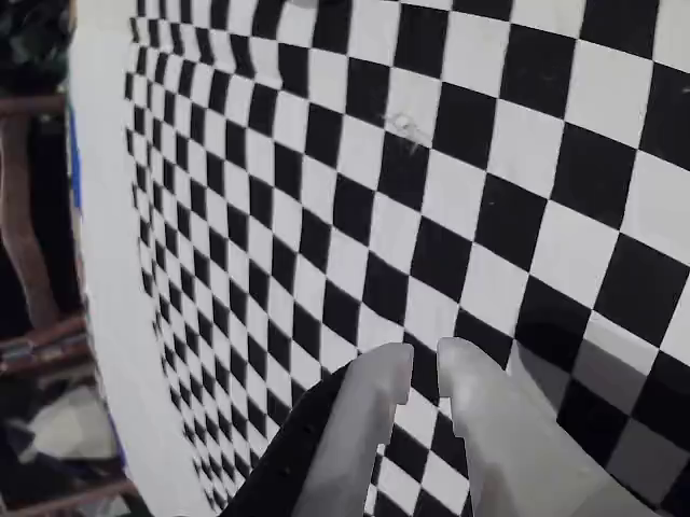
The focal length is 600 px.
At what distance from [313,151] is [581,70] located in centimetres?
11.0

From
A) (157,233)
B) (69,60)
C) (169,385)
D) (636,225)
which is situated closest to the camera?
(636,225)

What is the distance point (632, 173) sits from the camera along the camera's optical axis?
0.12 metres

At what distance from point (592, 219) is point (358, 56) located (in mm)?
92

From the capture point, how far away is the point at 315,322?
0.23m

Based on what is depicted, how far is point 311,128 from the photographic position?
206mm

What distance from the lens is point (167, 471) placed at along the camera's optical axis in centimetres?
51.5

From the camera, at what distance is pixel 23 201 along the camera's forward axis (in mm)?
722

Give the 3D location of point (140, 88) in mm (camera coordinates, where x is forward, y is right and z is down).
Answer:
(338, -159, -107)

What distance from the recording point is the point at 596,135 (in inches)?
4.94

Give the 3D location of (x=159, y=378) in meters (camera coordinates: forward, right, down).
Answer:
(0.440, -0.186, 0.101)

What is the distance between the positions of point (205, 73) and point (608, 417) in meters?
0.23

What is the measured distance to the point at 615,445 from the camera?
0.451ft

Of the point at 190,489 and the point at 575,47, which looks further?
the point at 190,489

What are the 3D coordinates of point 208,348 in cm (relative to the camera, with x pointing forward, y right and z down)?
(33.3, -10.5, 5.5)

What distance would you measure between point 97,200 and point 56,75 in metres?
0.57

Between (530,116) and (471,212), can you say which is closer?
(530,116)

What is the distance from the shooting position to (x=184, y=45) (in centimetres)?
27.7

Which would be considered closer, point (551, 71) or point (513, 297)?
point (551, 71)

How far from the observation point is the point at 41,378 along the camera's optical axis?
4.218 feet

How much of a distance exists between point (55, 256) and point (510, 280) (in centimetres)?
85.1

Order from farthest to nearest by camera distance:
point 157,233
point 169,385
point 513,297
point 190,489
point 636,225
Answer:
1. point 190,489
2. point 169,385
3. point 157,233
4. point 513,297
5. point 636,225

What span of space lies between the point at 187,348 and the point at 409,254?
0.775 ft
